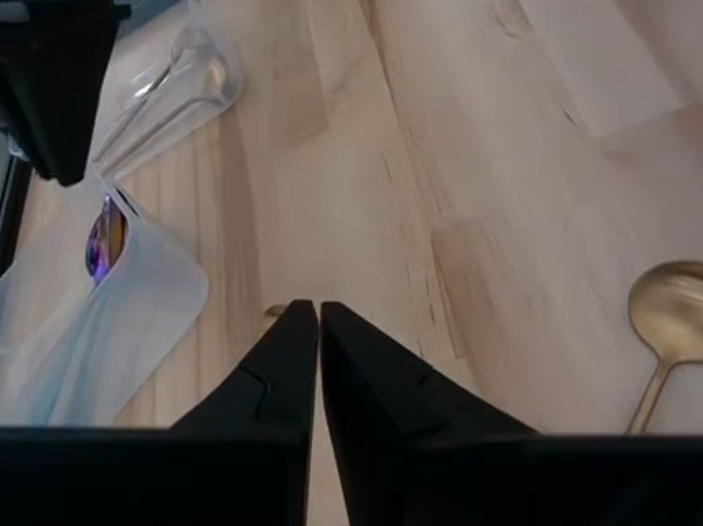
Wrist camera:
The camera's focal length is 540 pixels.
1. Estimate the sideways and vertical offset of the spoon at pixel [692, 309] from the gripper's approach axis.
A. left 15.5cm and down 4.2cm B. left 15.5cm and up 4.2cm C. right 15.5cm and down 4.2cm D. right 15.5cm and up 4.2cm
C
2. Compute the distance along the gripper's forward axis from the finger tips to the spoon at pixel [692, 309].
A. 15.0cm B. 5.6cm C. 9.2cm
C
